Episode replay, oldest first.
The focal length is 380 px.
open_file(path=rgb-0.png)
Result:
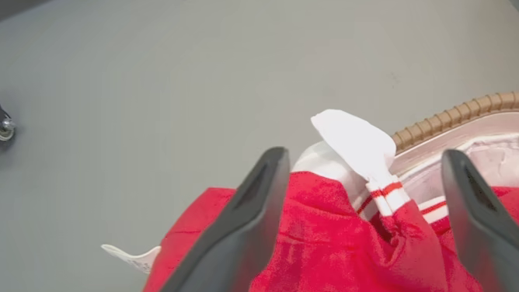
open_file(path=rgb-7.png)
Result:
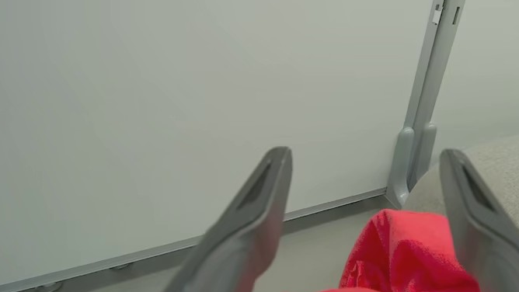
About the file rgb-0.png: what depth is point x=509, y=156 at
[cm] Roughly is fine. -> 22 centimetres
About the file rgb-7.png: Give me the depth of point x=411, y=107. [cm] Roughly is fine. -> 75 centimetres
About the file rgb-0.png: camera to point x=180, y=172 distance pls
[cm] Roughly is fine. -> 38 centimetres
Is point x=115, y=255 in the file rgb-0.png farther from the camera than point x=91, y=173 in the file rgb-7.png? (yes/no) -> no
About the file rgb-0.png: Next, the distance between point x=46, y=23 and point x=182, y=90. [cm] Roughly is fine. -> 18 centimetres
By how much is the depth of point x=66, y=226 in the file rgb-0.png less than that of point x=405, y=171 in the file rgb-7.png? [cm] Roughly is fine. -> 43 centimetres
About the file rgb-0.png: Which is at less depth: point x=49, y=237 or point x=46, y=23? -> point x=49, y=237
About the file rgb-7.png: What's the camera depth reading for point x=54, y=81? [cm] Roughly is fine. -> 52 centimetres
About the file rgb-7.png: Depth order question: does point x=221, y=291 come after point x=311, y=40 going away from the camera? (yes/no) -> no
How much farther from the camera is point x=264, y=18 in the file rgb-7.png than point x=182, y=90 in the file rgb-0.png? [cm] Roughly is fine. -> 14 centimetres
